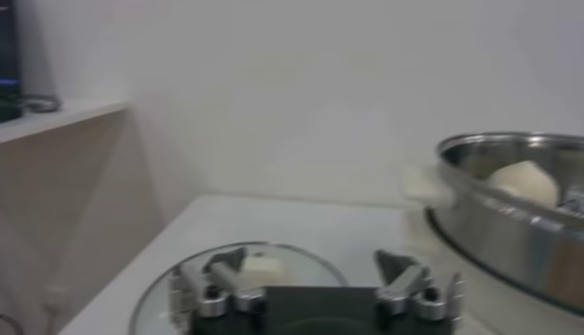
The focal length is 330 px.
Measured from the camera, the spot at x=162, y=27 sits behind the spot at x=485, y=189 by 42.3 cm.
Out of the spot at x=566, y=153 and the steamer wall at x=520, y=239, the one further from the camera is the spot at x=566, y=153.
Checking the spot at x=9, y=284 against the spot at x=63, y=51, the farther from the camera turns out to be the spot at x=9, y=284.
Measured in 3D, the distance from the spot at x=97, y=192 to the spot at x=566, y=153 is 94.6 cm.
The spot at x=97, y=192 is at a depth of 84.2 cm.
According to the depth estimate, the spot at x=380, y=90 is 64.5 cm from the camera.
